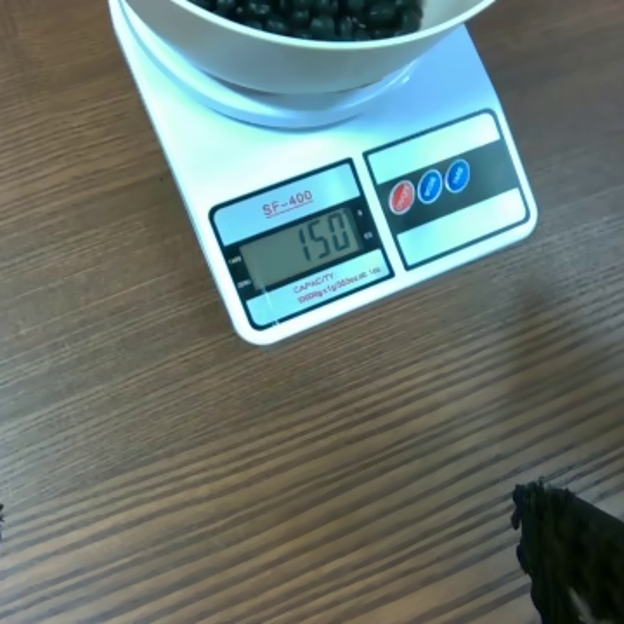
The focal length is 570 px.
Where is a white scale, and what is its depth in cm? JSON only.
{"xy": [357, 191], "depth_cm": 24.4}
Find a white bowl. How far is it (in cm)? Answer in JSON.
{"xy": [273, 63], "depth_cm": 17.3}
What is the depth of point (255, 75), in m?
0.189
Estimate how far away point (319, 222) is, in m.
0.242
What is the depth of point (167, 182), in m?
0.254
